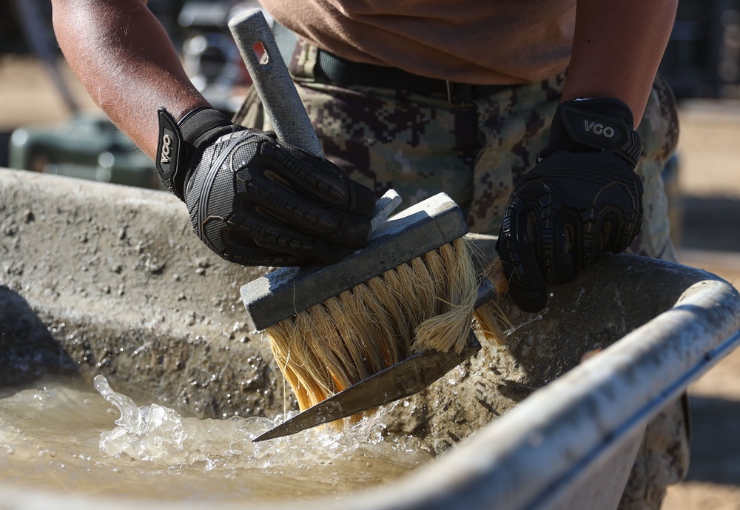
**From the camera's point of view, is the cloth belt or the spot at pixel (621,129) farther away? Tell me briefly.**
Farther: the cloth belt

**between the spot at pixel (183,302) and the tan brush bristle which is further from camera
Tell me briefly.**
The spot at pixel (183,302) sits farther back.

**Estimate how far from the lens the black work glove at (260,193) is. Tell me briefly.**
About 90.0 cm.

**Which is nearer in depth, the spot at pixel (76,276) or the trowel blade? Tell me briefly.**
That would be the trowel blade.

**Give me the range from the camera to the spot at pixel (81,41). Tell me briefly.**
The camera is 105.7 cm from the spot at pixel (81,41).

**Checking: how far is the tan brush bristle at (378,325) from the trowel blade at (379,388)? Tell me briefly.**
Around 4.9 cm.

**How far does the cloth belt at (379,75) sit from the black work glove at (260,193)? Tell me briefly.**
roughly 29.5 cm

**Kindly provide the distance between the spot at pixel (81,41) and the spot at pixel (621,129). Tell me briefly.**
Best guess: 45.2 cm.

